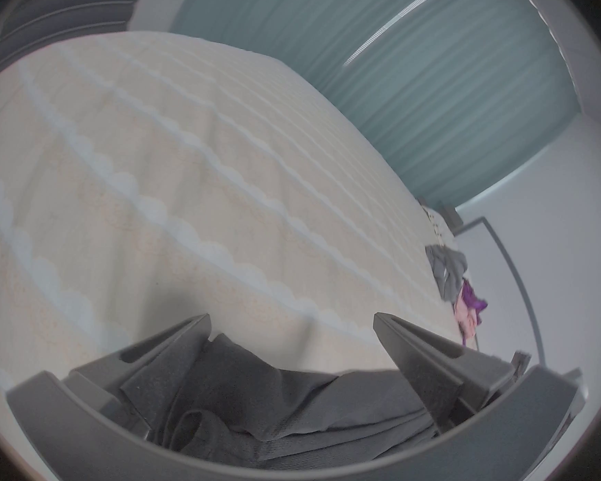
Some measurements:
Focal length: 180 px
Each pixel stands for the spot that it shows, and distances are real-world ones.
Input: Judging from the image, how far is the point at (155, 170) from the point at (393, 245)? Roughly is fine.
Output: 40 cm.
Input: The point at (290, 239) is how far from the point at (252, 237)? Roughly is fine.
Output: 4 cm.
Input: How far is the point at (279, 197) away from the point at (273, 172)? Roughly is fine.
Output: 4 cm.
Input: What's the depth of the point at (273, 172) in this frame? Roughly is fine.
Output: 20 cm.
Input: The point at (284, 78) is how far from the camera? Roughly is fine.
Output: 51 cm.
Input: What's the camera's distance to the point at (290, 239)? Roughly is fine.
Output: 17 cm.
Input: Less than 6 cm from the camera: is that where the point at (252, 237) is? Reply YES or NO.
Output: NO.
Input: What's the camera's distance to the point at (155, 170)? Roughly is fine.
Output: 11 cm.
